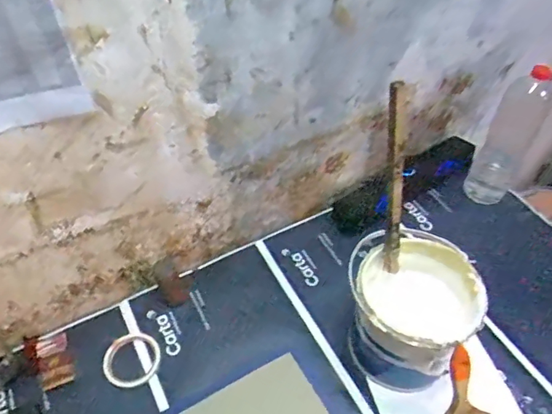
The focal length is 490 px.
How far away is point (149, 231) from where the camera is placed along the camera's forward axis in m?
0.85

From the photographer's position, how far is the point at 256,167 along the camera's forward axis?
903 millimetres

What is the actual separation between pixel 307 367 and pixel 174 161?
17.29 inches

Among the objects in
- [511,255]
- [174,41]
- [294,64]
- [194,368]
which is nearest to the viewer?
[174,41]

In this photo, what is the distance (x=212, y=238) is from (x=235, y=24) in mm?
436

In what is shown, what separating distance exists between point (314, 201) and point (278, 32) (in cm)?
44.2

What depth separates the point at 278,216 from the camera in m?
1.05

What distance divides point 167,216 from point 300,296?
1.011 feet

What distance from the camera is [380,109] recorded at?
99.1cm

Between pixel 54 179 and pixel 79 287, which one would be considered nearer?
pixel 54 179

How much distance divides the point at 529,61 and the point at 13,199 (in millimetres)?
1180

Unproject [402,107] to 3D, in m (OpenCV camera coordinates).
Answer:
(0.282, -0.221, 1.082)

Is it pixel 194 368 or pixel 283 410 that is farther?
pixel 194 368

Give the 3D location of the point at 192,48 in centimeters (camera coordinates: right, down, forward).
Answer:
(-11.5, -21.8, 67.0)

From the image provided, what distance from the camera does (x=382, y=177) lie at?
110.3 cm

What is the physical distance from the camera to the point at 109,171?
74.2 cm

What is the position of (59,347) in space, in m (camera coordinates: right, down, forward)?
(-0.378, 0.247, 0.853)

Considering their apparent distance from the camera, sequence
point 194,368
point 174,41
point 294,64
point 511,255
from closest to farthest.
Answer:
point 174,41 < point 294,64 < point 194,368 < point 511,255

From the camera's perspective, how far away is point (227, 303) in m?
0.95

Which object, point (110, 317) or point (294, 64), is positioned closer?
point (294, 64)

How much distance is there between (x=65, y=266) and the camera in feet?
2.72

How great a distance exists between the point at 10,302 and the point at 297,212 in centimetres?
57.0

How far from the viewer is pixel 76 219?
771 millimetres
